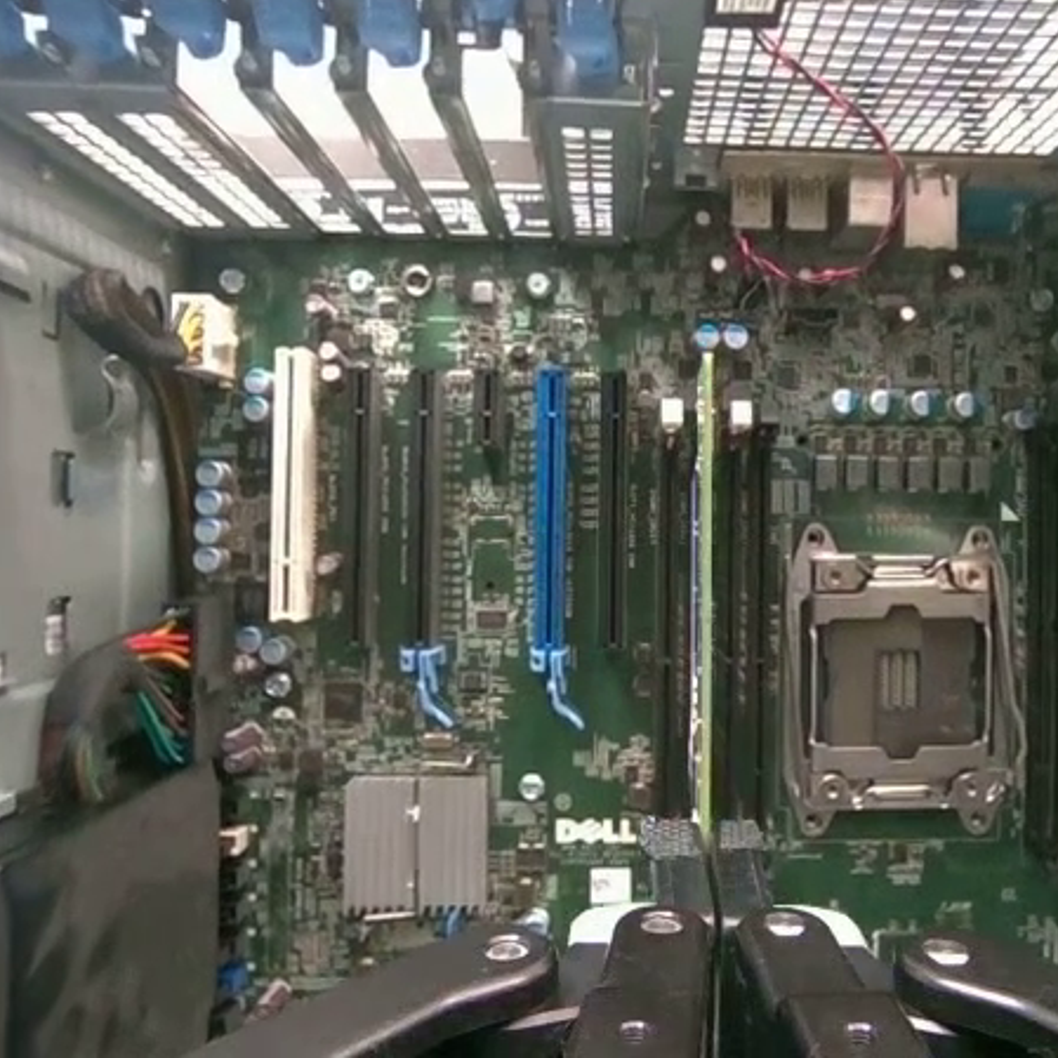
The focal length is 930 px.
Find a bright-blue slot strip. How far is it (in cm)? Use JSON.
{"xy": [547, 517], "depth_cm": 30.2}
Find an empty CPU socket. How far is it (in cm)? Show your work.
Pixel: (896, 670)
Opposite edges: (897, 554), (897, 809)
Size in the image = 809 − 554 = 255 px
Actual size ≈ 8.5 cm
Depth = focal length × actual size ÷ size in the image = 930 × 8.5 ÷ 255 = 31.0 cm
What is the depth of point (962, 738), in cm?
31.2
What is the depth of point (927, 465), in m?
0.310
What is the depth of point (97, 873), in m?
0.215
